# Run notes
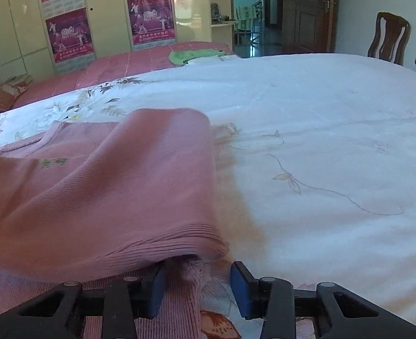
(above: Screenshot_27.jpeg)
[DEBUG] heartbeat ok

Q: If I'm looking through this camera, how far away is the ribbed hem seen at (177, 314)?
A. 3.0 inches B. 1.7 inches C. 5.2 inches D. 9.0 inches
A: C
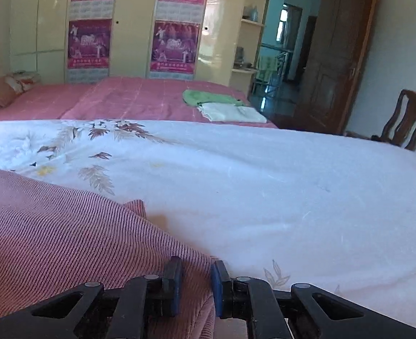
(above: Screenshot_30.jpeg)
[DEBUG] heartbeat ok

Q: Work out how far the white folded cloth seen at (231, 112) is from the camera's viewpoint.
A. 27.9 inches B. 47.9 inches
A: B
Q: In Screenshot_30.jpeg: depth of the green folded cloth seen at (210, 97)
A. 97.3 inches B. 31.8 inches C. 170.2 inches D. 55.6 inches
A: D
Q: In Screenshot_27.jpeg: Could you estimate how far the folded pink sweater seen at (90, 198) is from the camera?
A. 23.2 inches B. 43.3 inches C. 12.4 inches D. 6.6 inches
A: D
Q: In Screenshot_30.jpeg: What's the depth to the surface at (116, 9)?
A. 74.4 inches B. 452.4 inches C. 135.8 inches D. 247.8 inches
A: A
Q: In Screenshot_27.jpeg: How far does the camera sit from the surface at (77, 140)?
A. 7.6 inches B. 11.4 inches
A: B
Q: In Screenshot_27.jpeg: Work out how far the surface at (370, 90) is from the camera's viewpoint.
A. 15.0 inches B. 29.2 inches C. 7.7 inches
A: A
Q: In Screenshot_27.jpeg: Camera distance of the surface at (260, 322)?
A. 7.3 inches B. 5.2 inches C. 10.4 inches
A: B
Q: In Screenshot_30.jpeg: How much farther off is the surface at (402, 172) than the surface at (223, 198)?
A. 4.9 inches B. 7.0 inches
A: A
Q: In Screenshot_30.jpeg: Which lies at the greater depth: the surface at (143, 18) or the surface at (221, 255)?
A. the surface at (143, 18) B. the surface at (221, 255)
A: A
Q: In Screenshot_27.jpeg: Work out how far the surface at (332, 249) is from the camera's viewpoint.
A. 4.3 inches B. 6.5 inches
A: B
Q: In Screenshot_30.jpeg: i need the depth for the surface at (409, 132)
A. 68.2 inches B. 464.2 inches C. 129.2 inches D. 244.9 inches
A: A
